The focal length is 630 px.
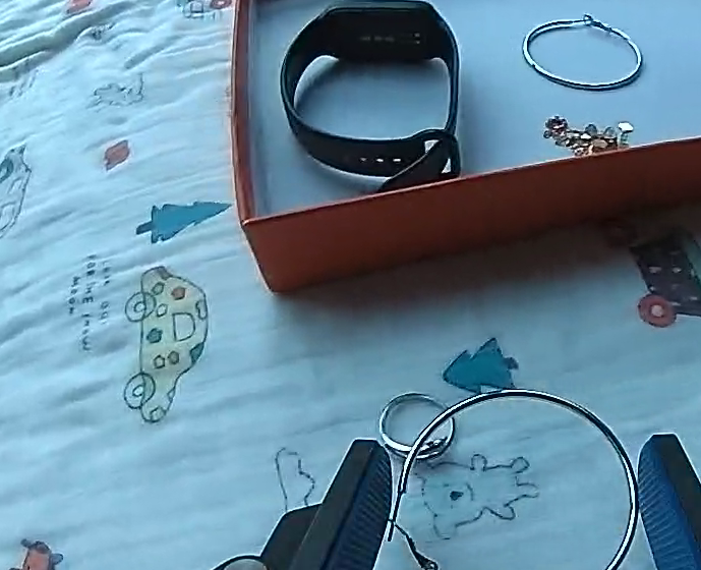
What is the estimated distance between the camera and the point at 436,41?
220 millimetres

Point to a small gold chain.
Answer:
[589, 135]

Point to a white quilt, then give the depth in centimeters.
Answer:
(8, 293), 19.7 centimeters

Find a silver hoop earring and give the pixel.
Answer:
[581, 52]

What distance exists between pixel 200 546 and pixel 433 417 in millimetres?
66

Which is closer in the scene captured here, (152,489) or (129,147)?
(152,489)

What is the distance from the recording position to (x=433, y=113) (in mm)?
215

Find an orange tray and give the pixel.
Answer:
[516,216]

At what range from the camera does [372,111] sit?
22.0 centimetres

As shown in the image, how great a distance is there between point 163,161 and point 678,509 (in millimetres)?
200

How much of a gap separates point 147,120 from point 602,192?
17.7 cm

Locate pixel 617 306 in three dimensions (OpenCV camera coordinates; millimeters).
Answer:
(73, 6, 160)

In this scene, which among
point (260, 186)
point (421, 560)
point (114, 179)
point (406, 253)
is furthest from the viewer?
point (114, 179)

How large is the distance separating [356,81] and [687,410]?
6.56 inches

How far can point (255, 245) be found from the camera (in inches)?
6.35

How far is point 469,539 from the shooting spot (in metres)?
0.13

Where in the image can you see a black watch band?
[371,94]

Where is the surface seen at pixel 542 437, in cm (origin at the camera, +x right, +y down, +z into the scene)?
(4.5, 3.7, 14.2)

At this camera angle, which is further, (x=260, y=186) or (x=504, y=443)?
(x=260, y=186)

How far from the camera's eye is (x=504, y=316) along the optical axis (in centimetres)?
16.4

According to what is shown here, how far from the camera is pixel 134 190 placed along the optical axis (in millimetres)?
216

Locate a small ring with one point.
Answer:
(409, 419)

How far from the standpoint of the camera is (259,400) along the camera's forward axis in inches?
6.31
